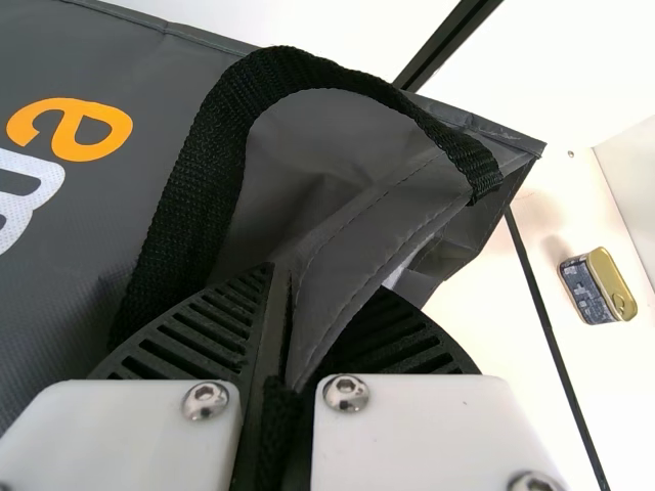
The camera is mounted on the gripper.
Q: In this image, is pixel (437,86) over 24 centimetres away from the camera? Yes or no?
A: yes
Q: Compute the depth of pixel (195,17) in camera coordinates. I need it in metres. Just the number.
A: 0.324
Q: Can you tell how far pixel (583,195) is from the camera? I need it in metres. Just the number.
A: 0.656
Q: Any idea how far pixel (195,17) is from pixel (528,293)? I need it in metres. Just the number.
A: 0.482
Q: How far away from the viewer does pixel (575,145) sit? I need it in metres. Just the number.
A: 0.701
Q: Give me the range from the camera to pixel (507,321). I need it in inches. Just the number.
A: 18.8
